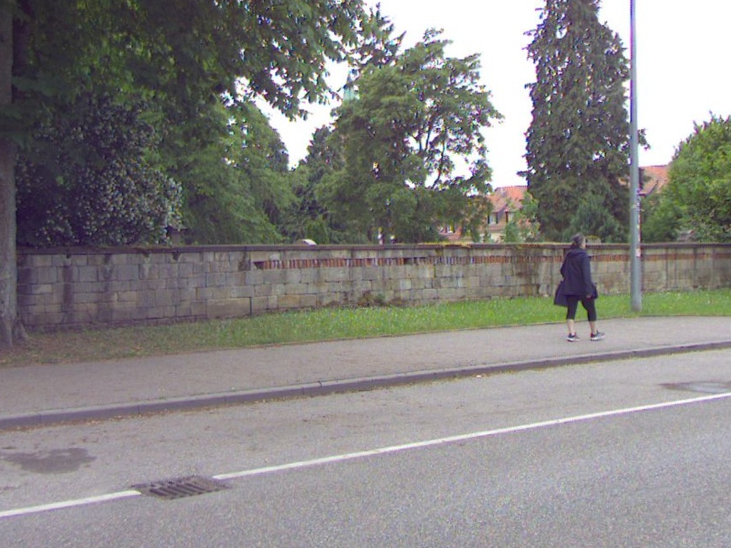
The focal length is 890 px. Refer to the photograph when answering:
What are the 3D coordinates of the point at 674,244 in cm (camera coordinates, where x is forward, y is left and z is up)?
(2703, -866, 87)

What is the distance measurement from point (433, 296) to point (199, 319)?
22.0ft

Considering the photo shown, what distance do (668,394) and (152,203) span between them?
9658 mm

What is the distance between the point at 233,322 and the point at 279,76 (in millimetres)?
3870

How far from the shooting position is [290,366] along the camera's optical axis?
417 inches

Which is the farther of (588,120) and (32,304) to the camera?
(588,120)

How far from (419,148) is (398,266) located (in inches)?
1536

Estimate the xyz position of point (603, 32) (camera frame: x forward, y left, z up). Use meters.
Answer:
(57.85, -14.64, 14.57)

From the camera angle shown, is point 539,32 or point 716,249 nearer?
point 716,249

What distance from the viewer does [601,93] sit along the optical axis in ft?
183

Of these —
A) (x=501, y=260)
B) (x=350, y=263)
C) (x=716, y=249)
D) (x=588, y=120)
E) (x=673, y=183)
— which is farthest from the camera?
(x=588, y=120)

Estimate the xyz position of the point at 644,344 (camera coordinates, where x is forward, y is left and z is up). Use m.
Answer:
(14.00, -4.03, -0.97)

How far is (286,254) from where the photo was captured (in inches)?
686

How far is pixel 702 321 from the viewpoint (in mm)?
16733

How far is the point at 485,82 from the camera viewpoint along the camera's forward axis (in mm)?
59084

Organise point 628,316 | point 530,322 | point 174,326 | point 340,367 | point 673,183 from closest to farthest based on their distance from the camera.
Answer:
point 340,367
point 174,326
point 530,322
point 628,316
point 673,183

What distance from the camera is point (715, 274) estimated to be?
93.8ft

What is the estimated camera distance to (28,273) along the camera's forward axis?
548 inches

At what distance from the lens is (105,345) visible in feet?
39.0

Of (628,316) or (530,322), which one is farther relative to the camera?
(628,316)

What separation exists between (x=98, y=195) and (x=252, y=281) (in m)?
3.54

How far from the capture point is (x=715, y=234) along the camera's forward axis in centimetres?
2905

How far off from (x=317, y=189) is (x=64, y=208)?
45989 millimetres
